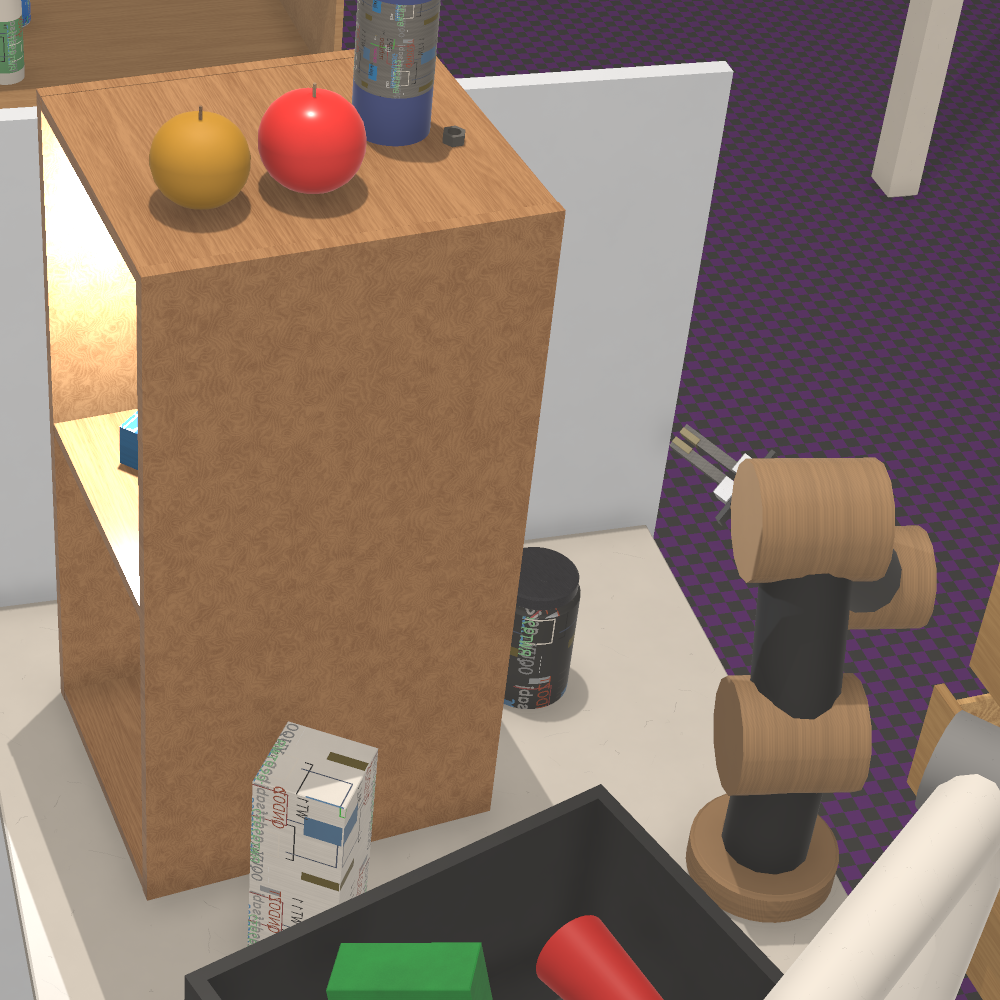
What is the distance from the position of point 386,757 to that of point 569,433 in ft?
1.531

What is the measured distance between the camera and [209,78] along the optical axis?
5.728 ft

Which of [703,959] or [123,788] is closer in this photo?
[703,959]

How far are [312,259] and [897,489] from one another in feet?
6.822

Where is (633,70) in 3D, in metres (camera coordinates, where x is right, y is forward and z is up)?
(0.119, 2.028, 0.383)

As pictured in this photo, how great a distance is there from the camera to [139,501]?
1.655 metres

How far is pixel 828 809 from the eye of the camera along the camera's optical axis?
2958 mm

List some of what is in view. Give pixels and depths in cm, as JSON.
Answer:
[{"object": "box", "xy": [309, 828], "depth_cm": 176.6}, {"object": "jar", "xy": [542, 629], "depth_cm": 206.5}]

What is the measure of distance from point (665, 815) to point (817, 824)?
0.450ft

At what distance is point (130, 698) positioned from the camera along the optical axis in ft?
6.827

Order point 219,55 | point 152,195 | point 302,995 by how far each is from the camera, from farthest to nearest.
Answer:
1. point 219,55
2. point 302,995
3. point 152,195

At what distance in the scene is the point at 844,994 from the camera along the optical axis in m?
1.409

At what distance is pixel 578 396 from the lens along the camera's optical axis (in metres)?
2.231

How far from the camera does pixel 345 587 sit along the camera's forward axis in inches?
70.17

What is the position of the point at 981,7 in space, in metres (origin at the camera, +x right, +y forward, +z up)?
(1.032, 4.874, 1.056)

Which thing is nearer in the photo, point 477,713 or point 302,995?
point 302,995

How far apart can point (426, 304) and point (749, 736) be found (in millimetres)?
467

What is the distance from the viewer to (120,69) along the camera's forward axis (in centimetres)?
277.0
